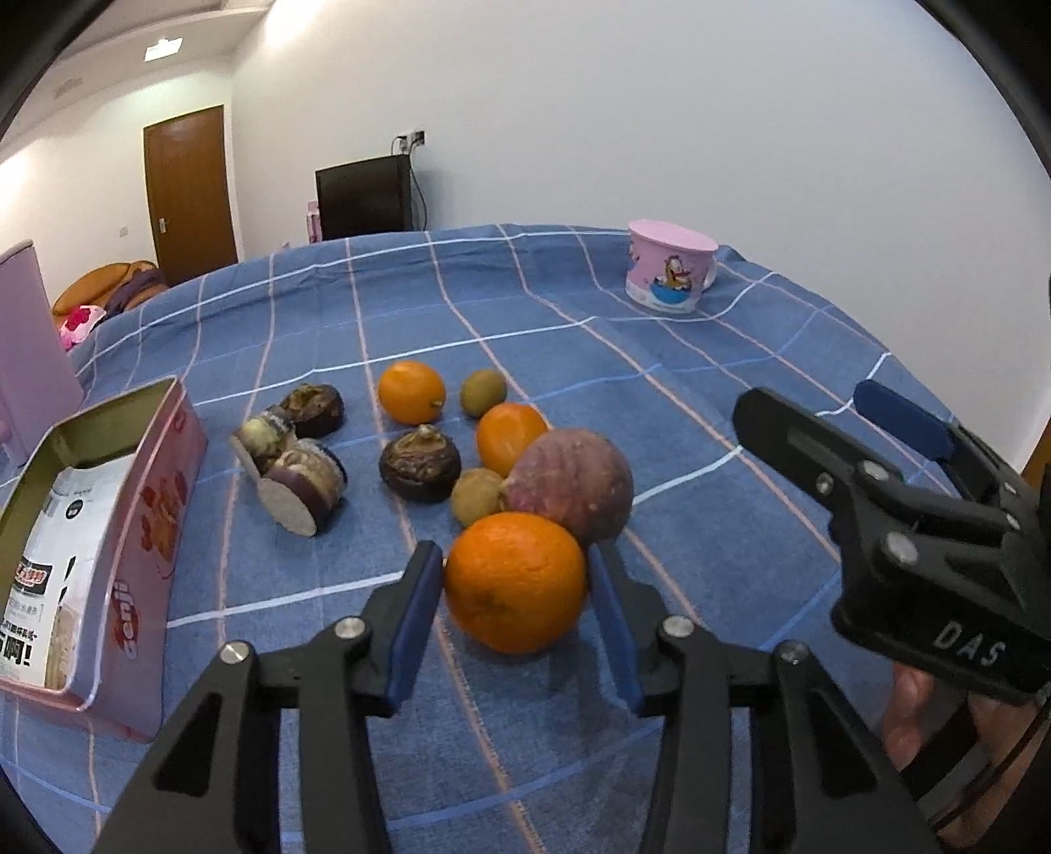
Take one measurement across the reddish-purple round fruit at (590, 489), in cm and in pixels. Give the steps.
Real span ≈ 4.4 cm
Edges: (520, 456), (631, 509)
Apparent span = √((631 - 520)² + (509 - 456)²) = 123 px
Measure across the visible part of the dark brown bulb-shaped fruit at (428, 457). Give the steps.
Real span ≈ 3.5 cm
Edges: (397, 494), (447, 436)
Apparent span = √((447 - 397)² + (494 - 436)²) = 77 px
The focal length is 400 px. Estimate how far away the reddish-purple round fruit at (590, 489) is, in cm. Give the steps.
Depth = focal length × real span / apparent span = 400 × 4.4 / 123 = 14.3 cm
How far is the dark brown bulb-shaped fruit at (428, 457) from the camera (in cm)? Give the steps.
Depth = focal length × real span / apparent span = 400 × 3.5 / 77 = 18.2 cm
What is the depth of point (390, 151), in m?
1.367
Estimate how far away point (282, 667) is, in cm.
6.5
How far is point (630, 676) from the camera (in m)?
0.068
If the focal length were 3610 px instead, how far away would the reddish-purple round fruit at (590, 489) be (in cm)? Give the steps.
Depth = focal length × real span / apparent span = 3610 × 4.4 / 123 = 129.1 cm
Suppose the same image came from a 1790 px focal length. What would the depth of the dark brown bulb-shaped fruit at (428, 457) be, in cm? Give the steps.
Depth = focal length × real span / apparent span = 1790 × 3.5 / 77 = 81.4 cm
